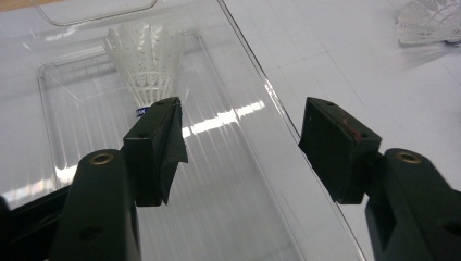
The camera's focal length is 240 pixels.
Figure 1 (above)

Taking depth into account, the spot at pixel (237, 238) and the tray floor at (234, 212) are 0.7 inches apart.
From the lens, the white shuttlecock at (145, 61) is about 6.7 inches away.
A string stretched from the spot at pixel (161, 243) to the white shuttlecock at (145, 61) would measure 5.3 inches.
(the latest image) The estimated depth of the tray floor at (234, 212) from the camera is 7.3 inches.
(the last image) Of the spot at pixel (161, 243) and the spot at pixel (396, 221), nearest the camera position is the spot at pixel (396, 221).
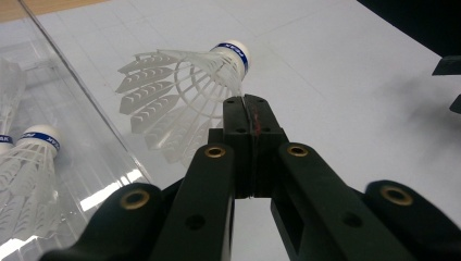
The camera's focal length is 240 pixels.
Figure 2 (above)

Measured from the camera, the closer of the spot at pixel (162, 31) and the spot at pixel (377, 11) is the spot at pixel (162, 31).
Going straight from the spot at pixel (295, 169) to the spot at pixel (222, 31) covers 12.0 inches.
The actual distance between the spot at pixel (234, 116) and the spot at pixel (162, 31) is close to 10.3 inches.
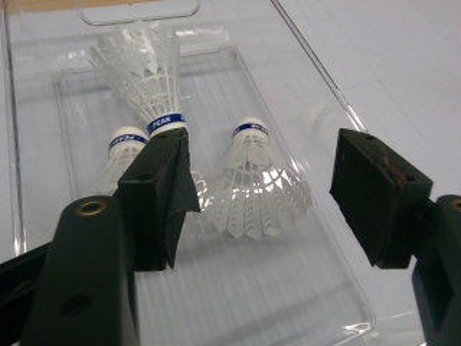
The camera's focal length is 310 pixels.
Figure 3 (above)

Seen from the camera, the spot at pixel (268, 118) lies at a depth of 10.0 inches.
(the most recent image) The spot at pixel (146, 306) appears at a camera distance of 7.0 inches.
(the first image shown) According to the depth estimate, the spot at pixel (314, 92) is 9.2 inches from the camera.
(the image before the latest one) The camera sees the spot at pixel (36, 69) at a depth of 9.5 inches.
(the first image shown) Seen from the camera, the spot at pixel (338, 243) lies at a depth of 7.3 inches.
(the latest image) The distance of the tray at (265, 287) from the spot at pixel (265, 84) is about 6.7 inches.
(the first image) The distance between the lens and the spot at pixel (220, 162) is 7.8 inches.
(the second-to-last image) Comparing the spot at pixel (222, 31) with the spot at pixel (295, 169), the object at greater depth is the spot at pixel (222, 31).
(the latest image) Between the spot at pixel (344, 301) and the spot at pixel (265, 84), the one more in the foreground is the spot at pixel (344, 301).
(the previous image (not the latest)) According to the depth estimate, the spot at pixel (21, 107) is 8.5 inches from the camera.
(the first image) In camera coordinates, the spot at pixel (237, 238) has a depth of 7.0 inches.
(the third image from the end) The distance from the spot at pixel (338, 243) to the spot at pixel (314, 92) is 5.4 inches.
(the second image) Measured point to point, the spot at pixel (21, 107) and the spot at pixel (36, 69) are 1.9 inches apart.
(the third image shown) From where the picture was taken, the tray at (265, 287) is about 7.5 inches away.
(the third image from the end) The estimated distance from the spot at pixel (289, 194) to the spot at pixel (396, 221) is 5.4 inches.
